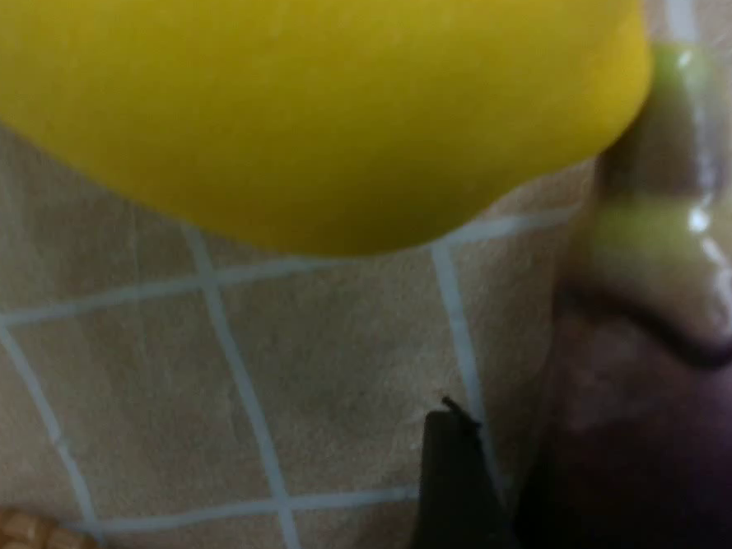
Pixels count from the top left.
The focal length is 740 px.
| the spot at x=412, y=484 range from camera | 14 cm |
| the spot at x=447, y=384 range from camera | 13 cm |
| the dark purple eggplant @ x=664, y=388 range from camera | 10 cm |
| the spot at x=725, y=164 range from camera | 10 cm |
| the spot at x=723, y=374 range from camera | 10 cm |
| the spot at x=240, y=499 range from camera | 14 cm |
